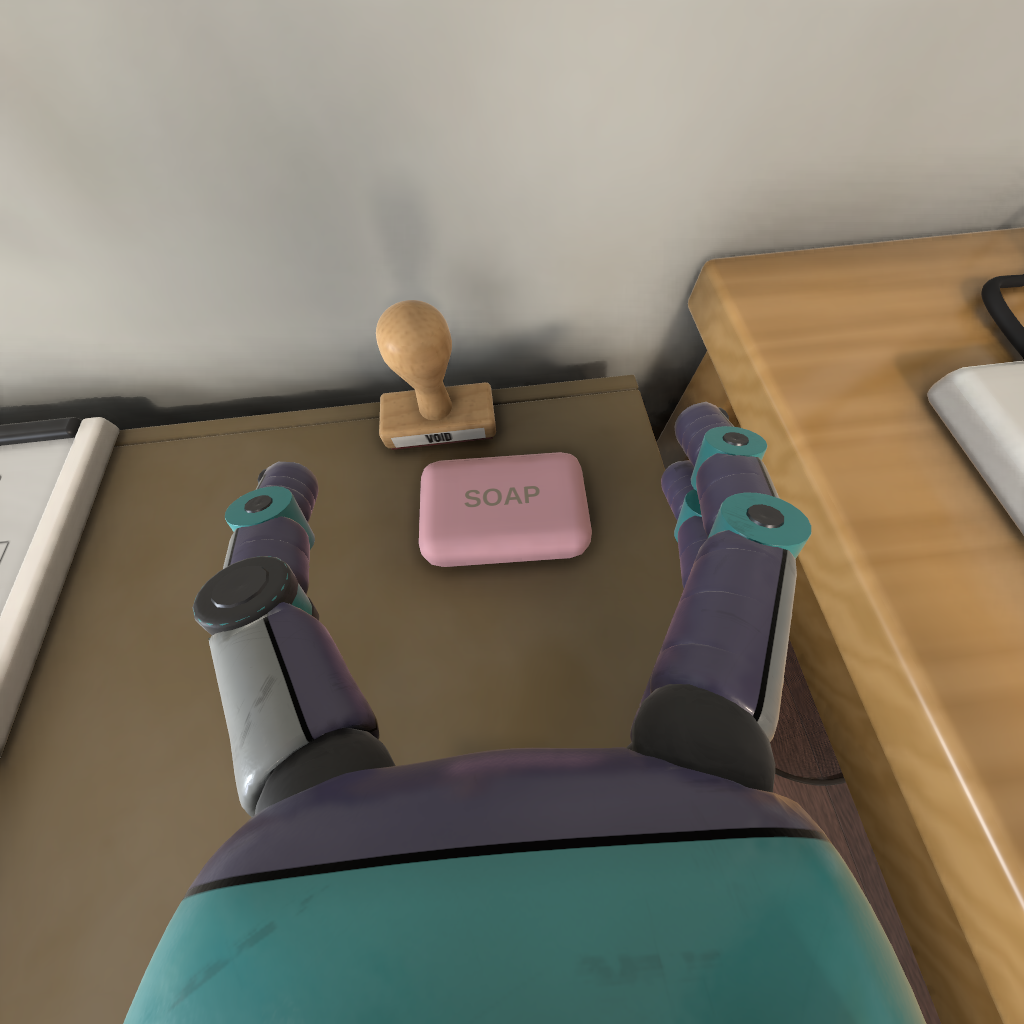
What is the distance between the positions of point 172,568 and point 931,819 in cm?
32.0

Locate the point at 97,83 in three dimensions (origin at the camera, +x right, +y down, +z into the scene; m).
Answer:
(-0.141, -0.145, 0.131)

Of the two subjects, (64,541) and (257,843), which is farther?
(64,541)

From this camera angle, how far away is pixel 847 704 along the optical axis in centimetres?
18.8

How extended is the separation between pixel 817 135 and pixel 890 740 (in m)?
0.246

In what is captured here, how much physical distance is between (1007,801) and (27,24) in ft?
1.222

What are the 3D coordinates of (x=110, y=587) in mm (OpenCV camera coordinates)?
(-197, 37, 189)

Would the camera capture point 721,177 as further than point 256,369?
No

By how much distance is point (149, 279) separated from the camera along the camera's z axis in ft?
0.622

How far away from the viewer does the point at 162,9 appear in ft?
0.390

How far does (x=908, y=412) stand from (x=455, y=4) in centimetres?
22.8

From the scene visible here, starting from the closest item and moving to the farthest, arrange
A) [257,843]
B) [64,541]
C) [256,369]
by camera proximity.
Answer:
[257,843], [64,541], [256,369]

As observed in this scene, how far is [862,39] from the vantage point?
0.143 metres

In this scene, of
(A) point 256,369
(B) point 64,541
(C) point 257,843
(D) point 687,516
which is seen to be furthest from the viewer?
(A) point 256,369

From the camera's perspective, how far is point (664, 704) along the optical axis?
0.048 meters

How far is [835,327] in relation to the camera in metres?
0.187

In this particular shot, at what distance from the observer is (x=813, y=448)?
0.160 metres

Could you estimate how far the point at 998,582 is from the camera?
0.445ft

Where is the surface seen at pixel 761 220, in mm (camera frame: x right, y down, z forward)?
(128, -150, 198)

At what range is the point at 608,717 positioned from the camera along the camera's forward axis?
16.1cm

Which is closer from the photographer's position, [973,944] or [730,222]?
[973,944]

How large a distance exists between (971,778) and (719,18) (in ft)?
0.848

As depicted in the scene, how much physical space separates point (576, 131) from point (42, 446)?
1.029ft
